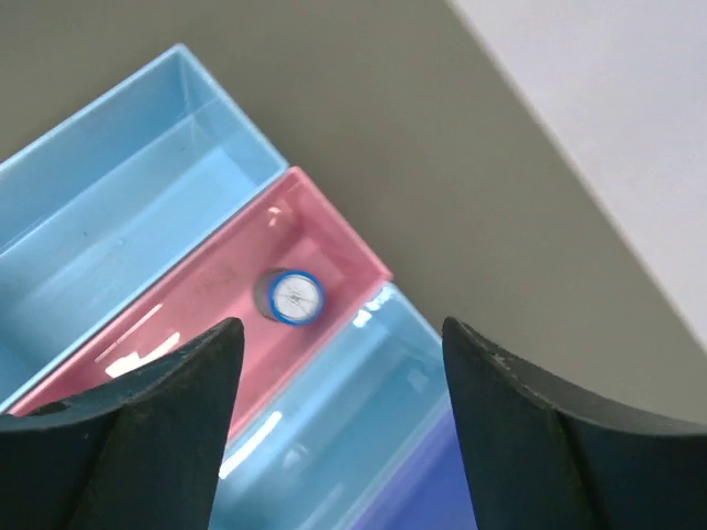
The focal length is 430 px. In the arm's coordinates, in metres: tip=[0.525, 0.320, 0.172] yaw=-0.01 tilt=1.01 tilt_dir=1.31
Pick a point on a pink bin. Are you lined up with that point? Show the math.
Pink bin: at (291, 229)
Going straight down, the gripper lands at: (294, 320)
Error right in the picture ≈ 0.012 m
Error up in the picture ≈ 0.056 m
Picture right, in the arm's axes = (cos(yaw), sin(yaw)) = (cos(-0.01), sin(-0.01)) = (1.000, -0.010)
Picture up, in the arm's axes = (-sin(yaw), cos(yaw)) = (0.010, 1.000)
Move = error right × picture right + error up × picture up = 0.012 × (1.000, -0.010) + 0.056 × (0.010, 1.000) = (0.013, 0.056) m
Goal = tip + move = (0.525, 0.320) + (0.013, 0.056) = (0.538, 0.376) m
Distance to move = √(0.013² + 0.056²) = 0.057 m
Lined up (within 0.02 m)? 0.057 ≥ 0.02, so no
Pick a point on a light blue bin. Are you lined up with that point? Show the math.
Light blue bin: at (108, 199)
Going straight down, the gripper lands at: (294, 320)
Error right in the picture ≈ -0.093 m
Error up in the picture ≈ 0.068 m
Picture right, in the arm's axes = (cos(yaw), sin(yaw)) = (cos(-0.01), sin(-0.01)) = (1.000, -0.010)
Picture up, in the arm's axes = (-sin(yaw), cos(yaw)) = (0.010, 1.000)
Move = error right × picture right + error up × picture up = -0.093 × (1.000, -0.010) + 0.068 × (0.010, 1.000) = (-0.092, 0.069) m
Goal = tip + move = (0.525, 0.320) + (-0.092, 0.069) = (0.433, 0.389) m
Distance to move = √((-0.092)² + 0.069²) = 0.115 m
Lined up (within 0.02 m)? 0.115 ≥ 0.02, so no
